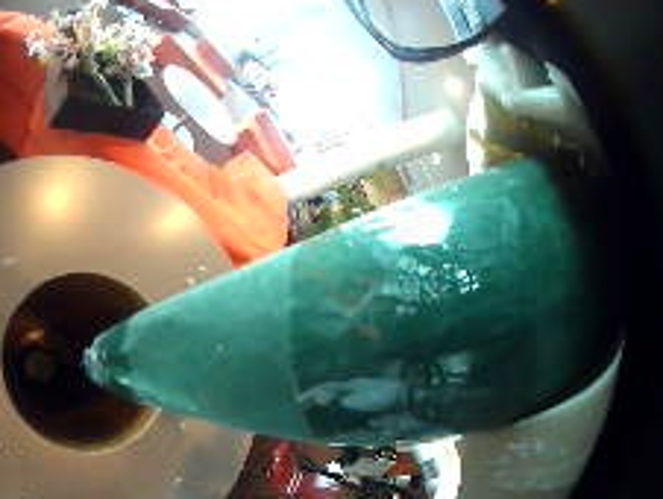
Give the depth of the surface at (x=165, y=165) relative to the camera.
651 millimetres

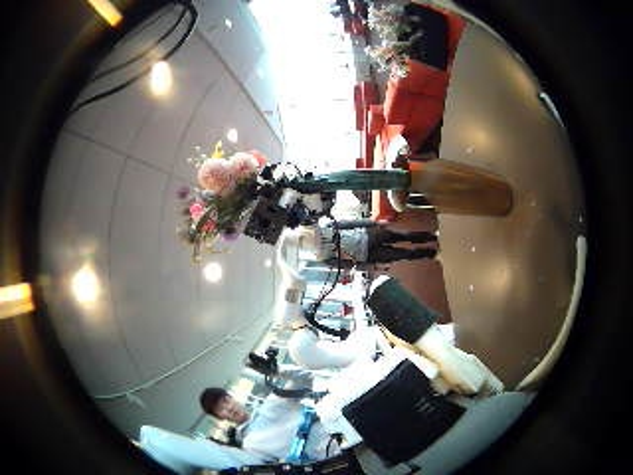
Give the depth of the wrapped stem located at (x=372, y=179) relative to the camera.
224 millimetres

